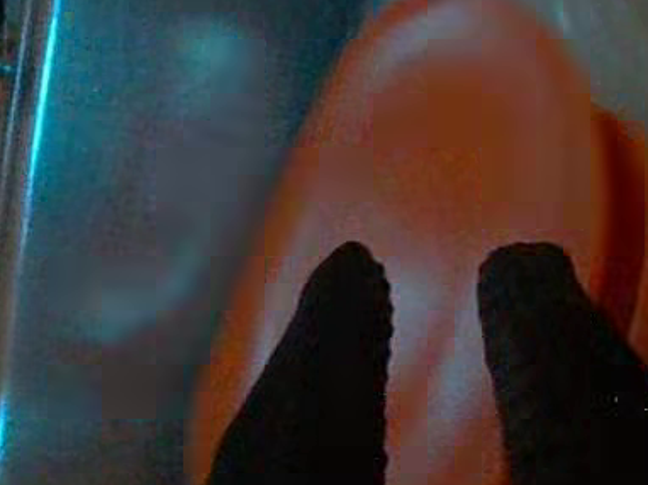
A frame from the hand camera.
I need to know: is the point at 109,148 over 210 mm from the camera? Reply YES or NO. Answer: YES.
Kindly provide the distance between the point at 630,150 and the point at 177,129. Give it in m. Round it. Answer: 0.22 m.
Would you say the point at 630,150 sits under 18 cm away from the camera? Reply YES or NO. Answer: YES.
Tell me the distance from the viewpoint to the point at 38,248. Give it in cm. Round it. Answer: 30 cm.
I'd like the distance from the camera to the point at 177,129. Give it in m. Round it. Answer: 0.31 m.
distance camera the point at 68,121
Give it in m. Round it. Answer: 0.29 m.
